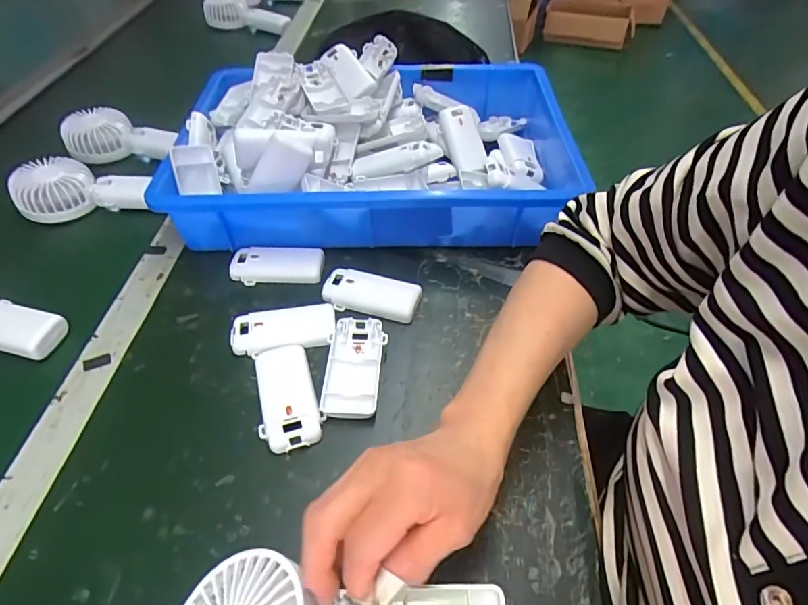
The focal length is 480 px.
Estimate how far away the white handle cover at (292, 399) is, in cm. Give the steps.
Opposite edges: (273, 348), (293, 449)
True size ~ 8.4 cm
Apparent size = sqrt((293 - 273)**2 + (449 - 348)**2) = 103 px
Depth = focal length * true size / apparent size = 480 * 8.4 / 103 = 39.1 cm
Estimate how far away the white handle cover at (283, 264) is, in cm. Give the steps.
Opposite edges: (229, 266), (323, 266)
True size ~ 9.6 cm
Apparent size = 323 - 229 = 94 px
Depth = focal length * true size / apparent size = 480 * 9.6 / 94 = 49.0 cm
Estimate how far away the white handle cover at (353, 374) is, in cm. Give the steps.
Opposite edges: (362, 319), (345, 419)
True size ~ 8.5 cm
Apparent size = sqrt((362 - 345)**2 + (419 - 319)**2) = 101 px
Depth = focal length * true size / apparent size = 480 * 8.5 / 101 = 40.4 cm
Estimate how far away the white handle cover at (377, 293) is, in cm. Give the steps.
Opposite edges: (322, 285), (418, 305)
True size ~ 9.2 cm
Apparent size = sqrt((418 - 322)**2 + (305 - 285)**2) = 98 px
Depth = focal length * true size / apparent size = 480 * 9.2 / 98 = 45.1 cm
